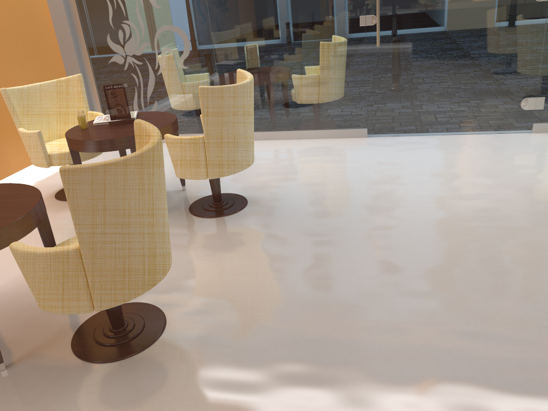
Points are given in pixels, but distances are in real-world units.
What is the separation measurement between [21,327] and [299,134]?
3557 mm

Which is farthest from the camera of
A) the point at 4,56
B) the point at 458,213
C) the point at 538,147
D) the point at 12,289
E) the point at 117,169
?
the point at 4,56

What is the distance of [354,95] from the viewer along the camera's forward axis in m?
5.05

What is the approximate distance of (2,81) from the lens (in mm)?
4694

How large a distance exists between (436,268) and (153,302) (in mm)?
1619

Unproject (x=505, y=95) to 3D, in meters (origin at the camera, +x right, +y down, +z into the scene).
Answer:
(2.30, -1.10, 4.73)

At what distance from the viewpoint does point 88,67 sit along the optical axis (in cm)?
559

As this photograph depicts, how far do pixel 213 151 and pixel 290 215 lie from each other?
0.75m

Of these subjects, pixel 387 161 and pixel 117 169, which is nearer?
pixel 117 169

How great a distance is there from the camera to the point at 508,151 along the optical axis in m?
4.39

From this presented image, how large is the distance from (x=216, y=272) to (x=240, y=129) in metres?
1.05

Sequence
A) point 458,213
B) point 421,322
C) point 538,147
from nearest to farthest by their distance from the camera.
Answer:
1. point 421,322
2. point 458,213
3. point 538,147

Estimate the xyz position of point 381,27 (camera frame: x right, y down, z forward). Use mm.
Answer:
(1067, -1770, 4719)

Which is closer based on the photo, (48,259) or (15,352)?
(48,259)

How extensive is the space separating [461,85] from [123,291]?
160 inches

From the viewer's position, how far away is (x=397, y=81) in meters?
4.90

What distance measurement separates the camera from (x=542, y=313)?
89.6 inches

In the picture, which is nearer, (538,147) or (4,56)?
(538,147)

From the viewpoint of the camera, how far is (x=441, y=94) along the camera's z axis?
4857mm

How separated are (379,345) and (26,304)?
79.3 inches

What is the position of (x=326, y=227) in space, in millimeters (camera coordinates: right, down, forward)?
(368, 155, 3314)

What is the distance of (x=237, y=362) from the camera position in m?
2.17

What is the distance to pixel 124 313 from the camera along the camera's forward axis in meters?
2.56
